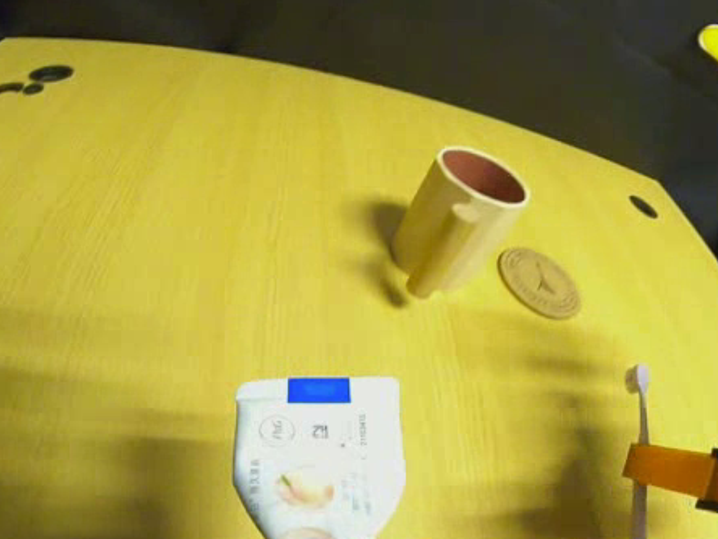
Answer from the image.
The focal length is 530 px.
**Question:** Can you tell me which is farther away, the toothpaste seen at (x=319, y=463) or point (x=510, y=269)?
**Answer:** point (x=510, y=269)

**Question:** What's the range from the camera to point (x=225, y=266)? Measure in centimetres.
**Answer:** 35.7 centimetres

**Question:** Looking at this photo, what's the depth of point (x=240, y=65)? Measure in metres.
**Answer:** 0.615 metres

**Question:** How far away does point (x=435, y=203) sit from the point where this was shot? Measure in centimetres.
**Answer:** 37.3 centimetres

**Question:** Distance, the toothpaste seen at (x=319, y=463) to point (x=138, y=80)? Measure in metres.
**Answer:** 0.562 metres

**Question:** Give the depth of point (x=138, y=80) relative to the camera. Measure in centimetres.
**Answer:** 52.4 centimetres

